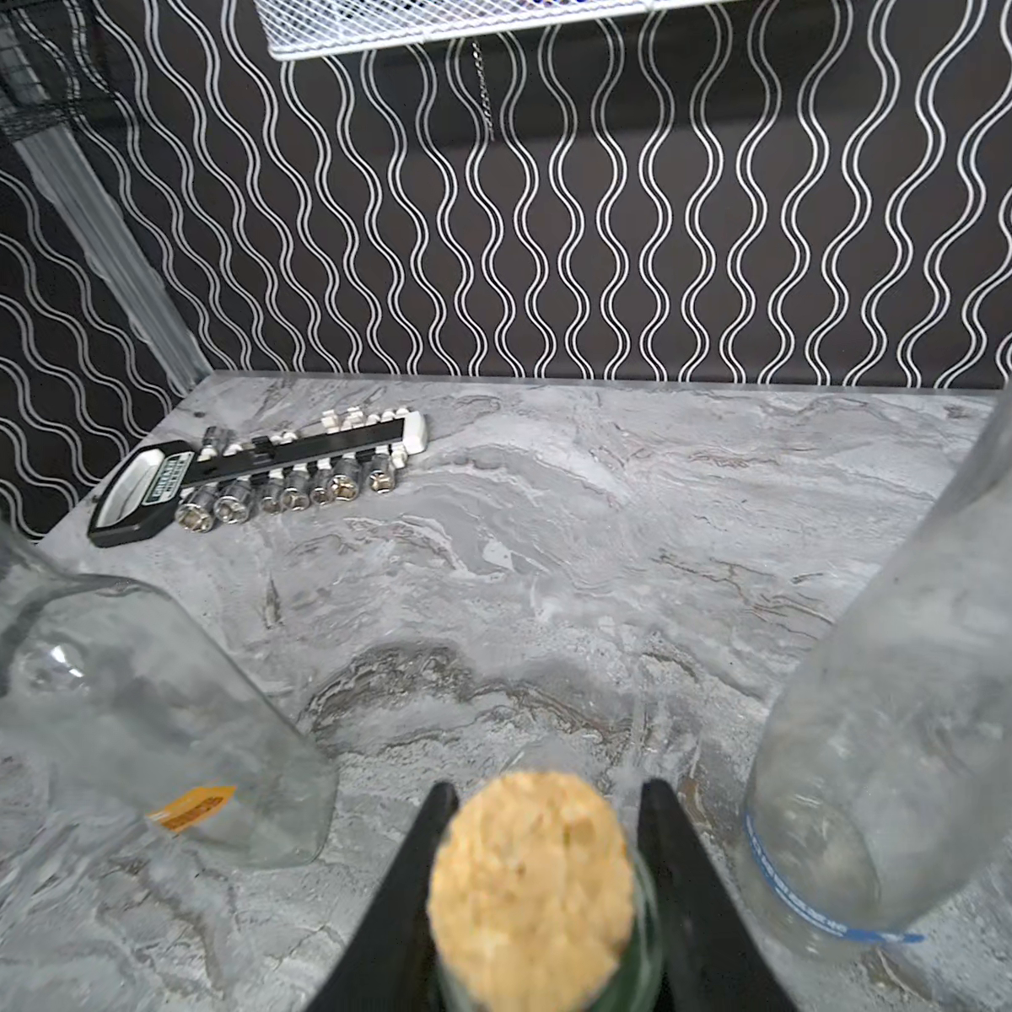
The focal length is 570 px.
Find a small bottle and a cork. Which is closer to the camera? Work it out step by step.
Small bottle: at (107, 680), depth: about 20.8 cm
Cork: at (529, 908), depth: about 6.1 cm
Comparison: 6.1 < 20.8
Closer: cork
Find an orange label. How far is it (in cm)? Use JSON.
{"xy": [197, 806], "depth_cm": 25.6}
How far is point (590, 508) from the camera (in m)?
0.49
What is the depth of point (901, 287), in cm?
52.0
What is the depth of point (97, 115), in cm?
58.1
